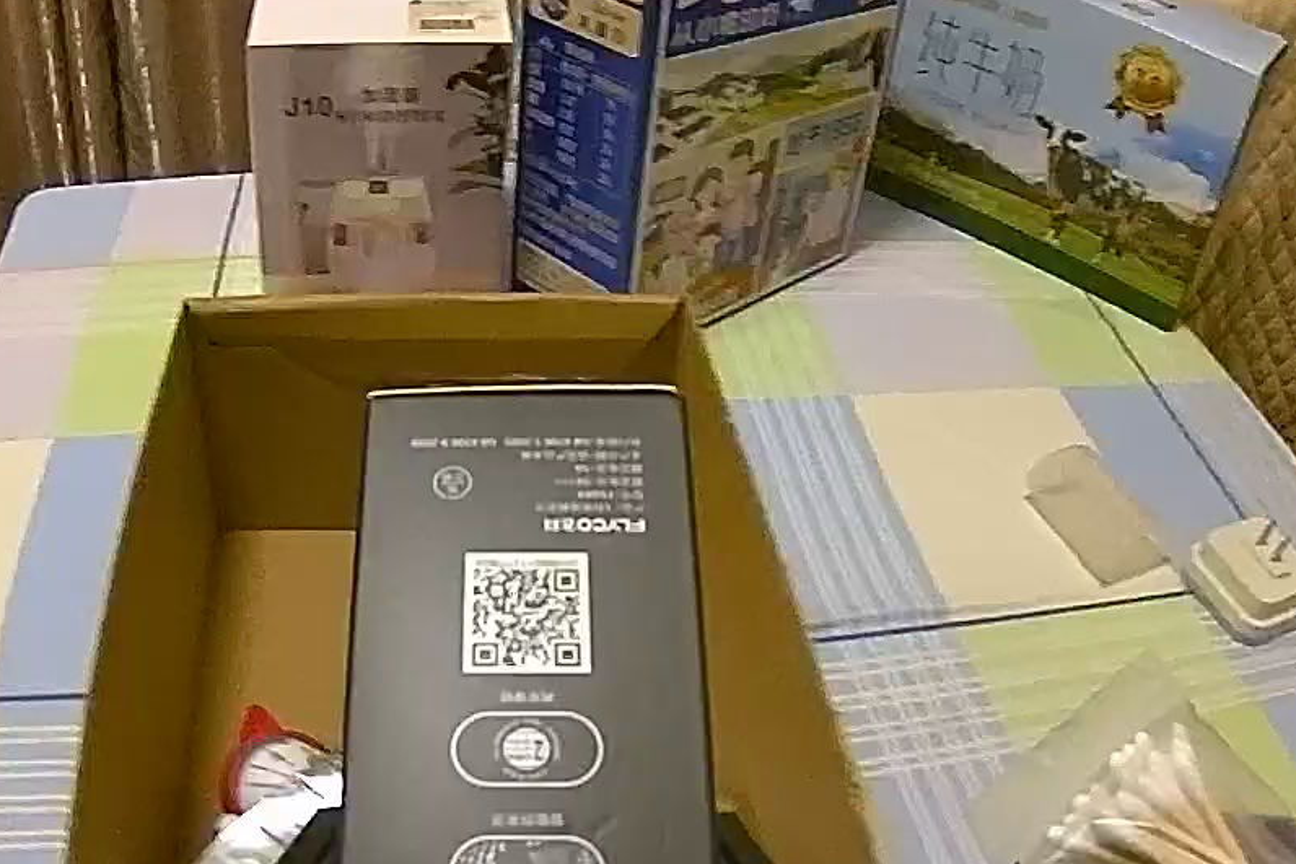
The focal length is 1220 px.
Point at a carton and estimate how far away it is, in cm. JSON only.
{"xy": [380, 65], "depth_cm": 57.2}
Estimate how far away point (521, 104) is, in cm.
62.3
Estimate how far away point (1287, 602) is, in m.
0.54
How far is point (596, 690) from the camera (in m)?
0.14
